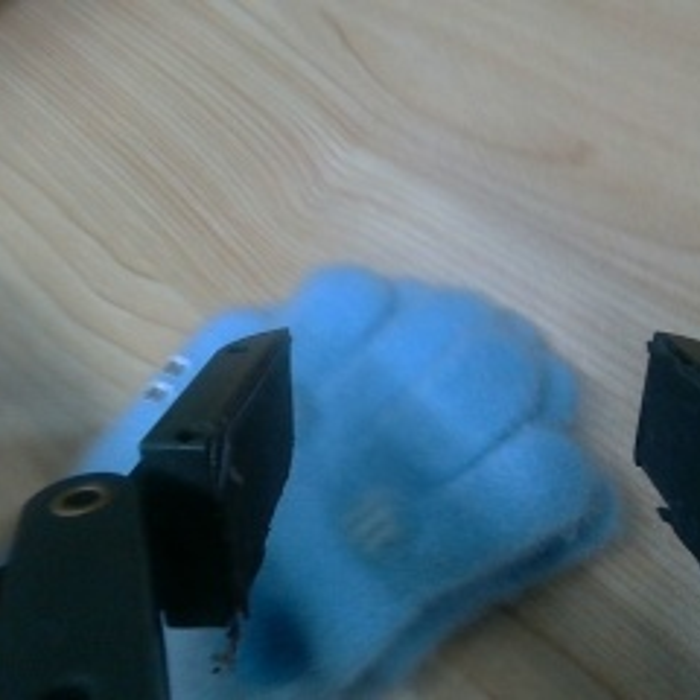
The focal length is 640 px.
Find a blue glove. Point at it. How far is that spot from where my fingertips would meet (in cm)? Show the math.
Where the fingertips would meet: pixel (454, 386), depth ≈ 11.2 cm
Blue glove: pixel (444, 500), depth ≈ 11.3 cm
Forward = object depth - fingertip depth = 11.3 - 11.2 = 0.1 cm
Right of the fingertips ≈ -0.2 cm
Down from the fingertips ≈ 2.0 cm
Straight-line distance = √(forward² + right² + down²) = √(0.1² + (-0.2)² + 2.0²) = 2.0 cm
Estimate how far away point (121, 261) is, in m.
0.169
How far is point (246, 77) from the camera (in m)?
0.190
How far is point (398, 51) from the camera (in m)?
0.185
